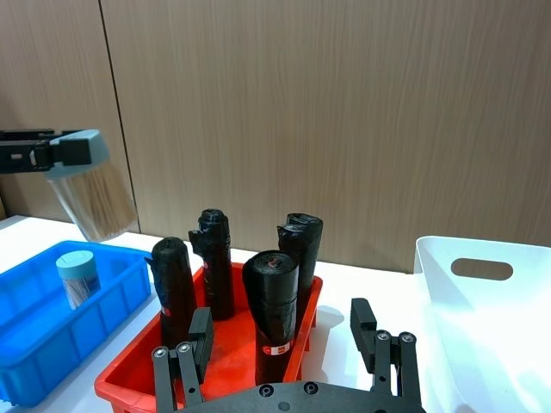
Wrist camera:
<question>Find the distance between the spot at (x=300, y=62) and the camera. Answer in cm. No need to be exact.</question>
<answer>53cm</answer>
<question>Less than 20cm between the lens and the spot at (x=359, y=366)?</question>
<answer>no</answer>
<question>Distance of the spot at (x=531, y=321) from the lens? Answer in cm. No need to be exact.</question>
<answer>46cm</answer>
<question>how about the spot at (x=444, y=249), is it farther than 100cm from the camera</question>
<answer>no</answer>
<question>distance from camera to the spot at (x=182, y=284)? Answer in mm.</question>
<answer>360mm</answer>
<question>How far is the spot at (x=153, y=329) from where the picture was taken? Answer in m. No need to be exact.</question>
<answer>0.38m</answer>
